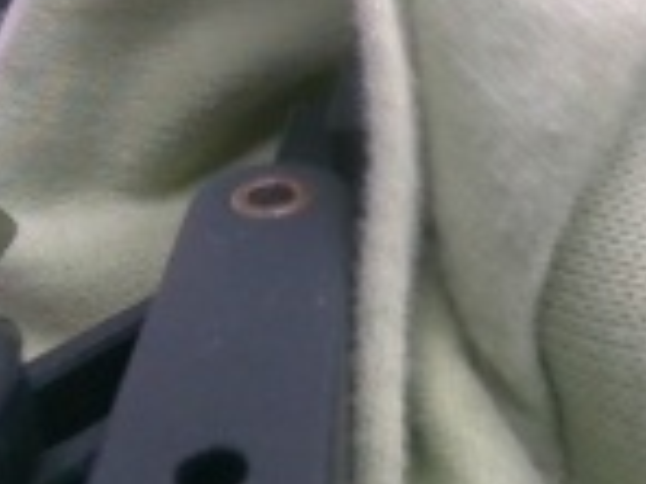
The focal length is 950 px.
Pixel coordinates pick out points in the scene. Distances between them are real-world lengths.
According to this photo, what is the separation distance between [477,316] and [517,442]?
0.011 meters

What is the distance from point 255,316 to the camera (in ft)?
0.231

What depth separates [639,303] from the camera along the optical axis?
0.072 m

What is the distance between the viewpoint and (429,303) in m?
0.082

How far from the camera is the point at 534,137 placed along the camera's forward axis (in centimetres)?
7.4

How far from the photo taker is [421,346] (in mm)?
81

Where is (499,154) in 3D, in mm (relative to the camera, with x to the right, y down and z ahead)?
(14, -7, 75)

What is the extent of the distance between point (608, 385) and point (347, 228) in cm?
2.5

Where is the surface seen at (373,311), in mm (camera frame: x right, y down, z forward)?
(4, 5, 76)

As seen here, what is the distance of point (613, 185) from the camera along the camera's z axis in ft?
0.242

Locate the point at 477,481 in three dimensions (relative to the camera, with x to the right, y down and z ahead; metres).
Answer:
(0.013, 0.019, 0.077)

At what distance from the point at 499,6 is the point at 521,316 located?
26mm

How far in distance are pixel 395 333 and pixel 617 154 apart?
0.075 ft

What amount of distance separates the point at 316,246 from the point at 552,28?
0.085 feet

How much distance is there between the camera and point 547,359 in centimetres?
7.8

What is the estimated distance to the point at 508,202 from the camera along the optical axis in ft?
0.248

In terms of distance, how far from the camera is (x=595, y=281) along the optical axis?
2.90 inches
